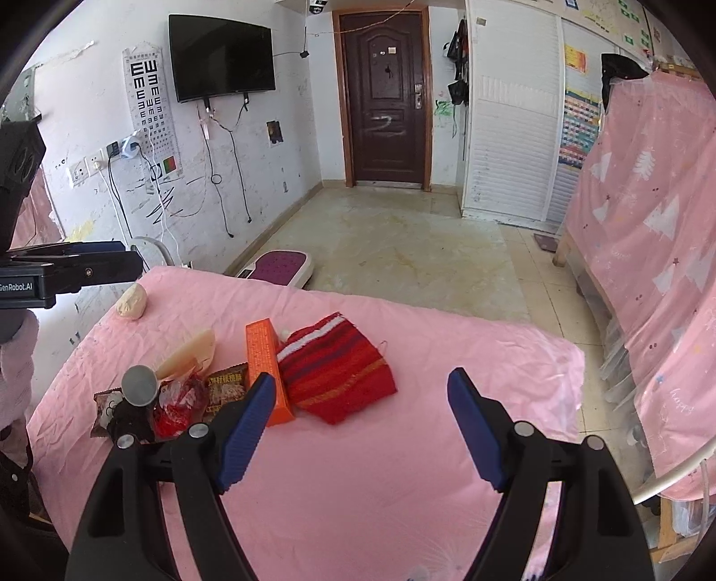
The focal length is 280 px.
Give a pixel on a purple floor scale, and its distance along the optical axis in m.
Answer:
[280, 268], 1.453 m

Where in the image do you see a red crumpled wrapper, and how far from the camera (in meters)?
(177, 407), 0.156 meters

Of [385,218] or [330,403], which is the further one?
[385,218]

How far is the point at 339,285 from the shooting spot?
1.524 m

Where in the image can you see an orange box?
[267, 362]

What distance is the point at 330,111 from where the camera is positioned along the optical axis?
223.3cm

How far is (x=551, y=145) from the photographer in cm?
147.5

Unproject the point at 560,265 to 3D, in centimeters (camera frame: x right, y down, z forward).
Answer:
(142.1, -28.1, 154.6)

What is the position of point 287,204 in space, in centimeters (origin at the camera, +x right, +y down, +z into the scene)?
(-61.1, -86.6, 219.0)

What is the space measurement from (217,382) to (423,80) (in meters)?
2.828

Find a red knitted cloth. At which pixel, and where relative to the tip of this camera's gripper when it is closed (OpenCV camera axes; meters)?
(340, 371), offset (-0.014, 0.010, 0.059)

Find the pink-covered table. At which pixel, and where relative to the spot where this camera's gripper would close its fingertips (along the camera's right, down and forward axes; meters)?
(403, 469), offset (0.027, 0.069, 0.023)

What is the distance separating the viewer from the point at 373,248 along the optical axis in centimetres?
179.1

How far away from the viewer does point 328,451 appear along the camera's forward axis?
0.166 m

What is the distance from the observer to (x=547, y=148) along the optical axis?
1506 millimetres

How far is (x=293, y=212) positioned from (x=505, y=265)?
177.6cm

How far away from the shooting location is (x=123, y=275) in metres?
0.118

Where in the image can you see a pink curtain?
(649, 223)

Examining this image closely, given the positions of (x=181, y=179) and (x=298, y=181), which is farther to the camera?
(x=298, y=181)

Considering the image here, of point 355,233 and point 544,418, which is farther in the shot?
point 355,233

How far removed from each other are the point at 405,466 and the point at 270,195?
210.8 centimetres

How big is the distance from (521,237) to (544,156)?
72.3cm

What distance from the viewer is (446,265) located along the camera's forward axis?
161.8 centimetres
